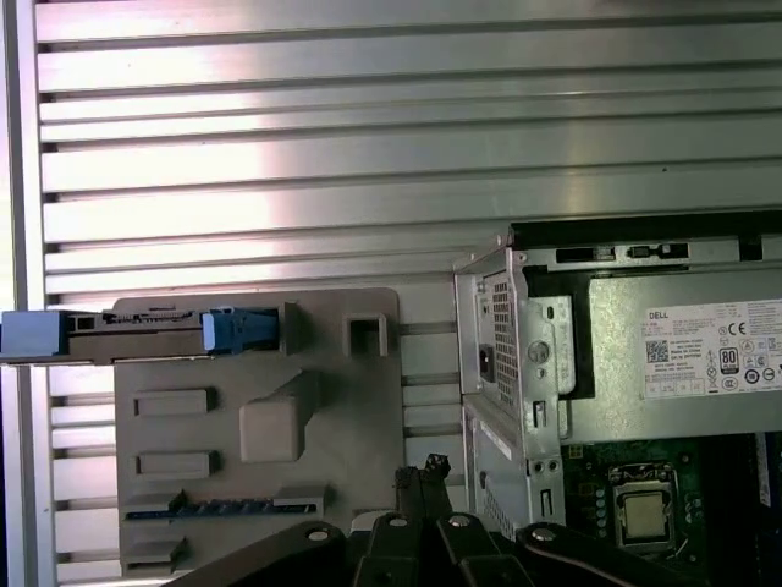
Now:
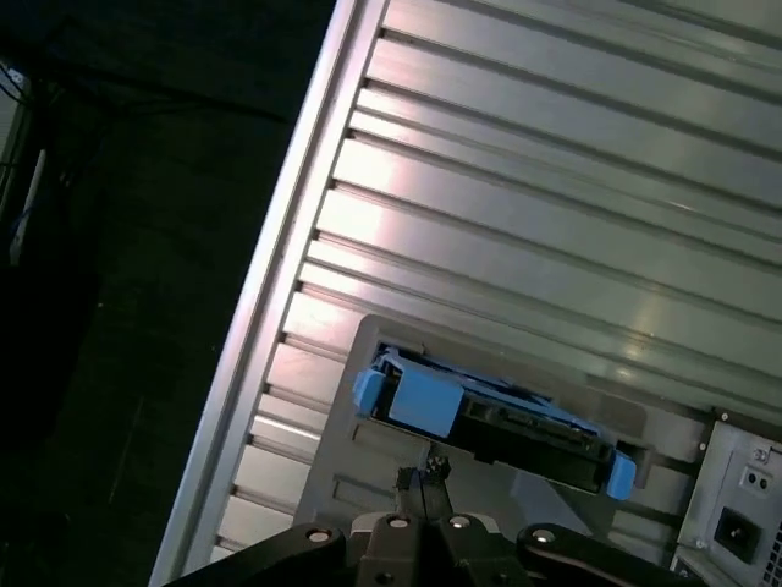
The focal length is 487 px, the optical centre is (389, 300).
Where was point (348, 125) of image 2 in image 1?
[42, 140]
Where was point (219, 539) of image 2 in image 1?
[62, 557]
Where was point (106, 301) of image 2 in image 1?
hidden
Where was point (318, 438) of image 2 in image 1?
[116, 428]
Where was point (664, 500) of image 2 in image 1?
[443, 363]
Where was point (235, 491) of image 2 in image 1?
[66, 506]
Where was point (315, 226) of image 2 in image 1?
[46, 241]
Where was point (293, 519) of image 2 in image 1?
[118, 511]
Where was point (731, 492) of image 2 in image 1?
[480, 330]
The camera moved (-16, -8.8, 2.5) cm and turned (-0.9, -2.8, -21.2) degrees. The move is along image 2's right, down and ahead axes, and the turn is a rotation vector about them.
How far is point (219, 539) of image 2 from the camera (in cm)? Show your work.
Match in image 1: (62, 557)
Lens distortion: small
With the camera's turn undone = (62, 557) rotated by (0.9, 2.8, 21.2) degrees = (31, 413)
Disparity in x = 31 - 219 = -188 px
Pixels from centre = 31 - 389 = -358 px
Depth = (focal length * move right - pixels from centre * move ahead) / disparity = (487 * (-16) - (-358) * 2.5) / (-188) = (-7792 - (-895)) / (-188) = -6897 / (-188) = 36.7 cm
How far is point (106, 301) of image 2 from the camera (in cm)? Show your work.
Match in image 1: hidden, so can't triangulate
Depth ~ 118.3 cm
